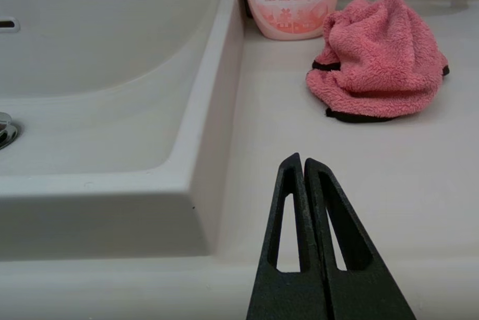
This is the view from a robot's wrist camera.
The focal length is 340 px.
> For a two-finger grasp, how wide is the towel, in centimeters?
11.9 centimeters
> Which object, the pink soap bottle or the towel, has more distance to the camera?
the pink soap bottle
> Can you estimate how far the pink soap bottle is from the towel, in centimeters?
16.3 centimeters
